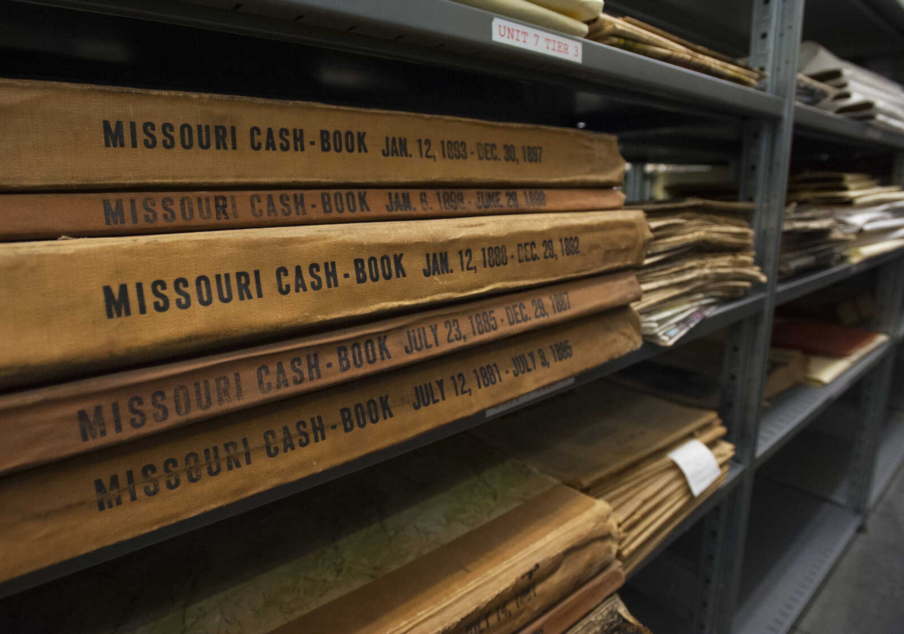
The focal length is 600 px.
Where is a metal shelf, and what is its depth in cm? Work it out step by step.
Location: (807, 406)
Endpoints: (757, 444), (890, 343)
Span in the image = √((890 - 757)² + (444 - 343)²) = 167 px
True span ≈ 45.0 cm
Distance from the camera = focal length · true span / span in the image = 600 · 45.0 / 167 = 161.7 cm
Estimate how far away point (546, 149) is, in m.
0.87
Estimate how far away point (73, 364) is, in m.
0.55
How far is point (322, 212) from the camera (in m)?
0.69
